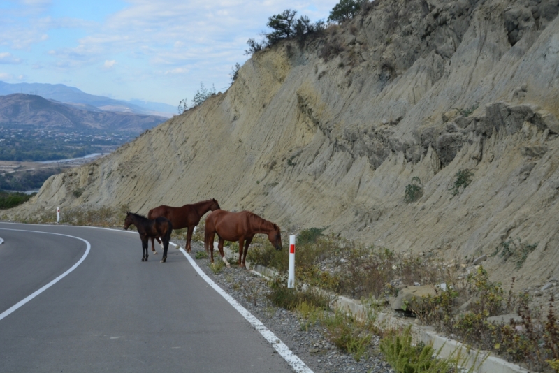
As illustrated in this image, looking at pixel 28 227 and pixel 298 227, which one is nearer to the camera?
pixel 298 227

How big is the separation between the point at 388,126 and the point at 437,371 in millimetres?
16455

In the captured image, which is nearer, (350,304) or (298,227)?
(350,304)

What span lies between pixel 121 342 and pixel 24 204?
154ft

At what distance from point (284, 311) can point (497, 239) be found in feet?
15.9

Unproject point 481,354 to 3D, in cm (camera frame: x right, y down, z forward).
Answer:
(225, 187, 612)

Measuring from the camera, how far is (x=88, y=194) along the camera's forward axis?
44.8 meters

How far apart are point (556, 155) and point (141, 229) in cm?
1110

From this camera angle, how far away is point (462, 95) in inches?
720

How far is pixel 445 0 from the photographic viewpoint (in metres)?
21.9

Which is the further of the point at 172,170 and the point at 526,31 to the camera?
the point at 172,170

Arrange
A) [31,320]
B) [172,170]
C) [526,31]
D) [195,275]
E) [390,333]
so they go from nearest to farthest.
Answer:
[390,333] → [31,320] → [195,275] → [526,31] → [172,170]

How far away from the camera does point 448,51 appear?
21.1 metres

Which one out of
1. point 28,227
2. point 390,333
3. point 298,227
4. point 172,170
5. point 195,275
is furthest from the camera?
point 172,170

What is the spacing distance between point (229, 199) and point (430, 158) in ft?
52.4

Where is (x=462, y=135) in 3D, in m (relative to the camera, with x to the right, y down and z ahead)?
(5.44, -1.52, 16.30)

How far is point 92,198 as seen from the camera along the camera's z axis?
43688mm

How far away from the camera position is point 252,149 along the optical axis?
33.8 m

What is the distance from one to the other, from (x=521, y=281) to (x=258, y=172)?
2277 cm

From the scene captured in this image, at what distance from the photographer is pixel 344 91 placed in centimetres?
2769

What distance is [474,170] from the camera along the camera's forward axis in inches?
585

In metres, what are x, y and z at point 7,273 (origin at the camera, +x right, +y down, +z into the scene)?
(-6.95, 2.22, 14.02)

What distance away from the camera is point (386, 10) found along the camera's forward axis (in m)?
26.7
